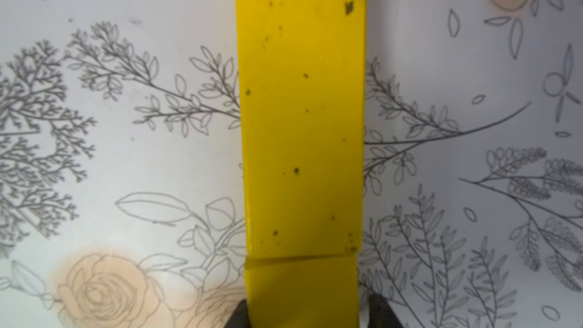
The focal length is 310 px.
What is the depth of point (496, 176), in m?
0.098
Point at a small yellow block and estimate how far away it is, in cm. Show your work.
Pixel: (302, 296)
Endpoints: (250, 316), (358, 311)
Size in pixels = √((358 - 250)² + (316 - 311)²) = 108 px
Real size ≈ 2.9 cm
Distance = focal length · real size / size in pixels = 310 · 2.9 / 108 = 8.3 cm
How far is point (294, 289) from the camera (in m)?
0.082
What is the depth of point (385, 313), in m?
0.085
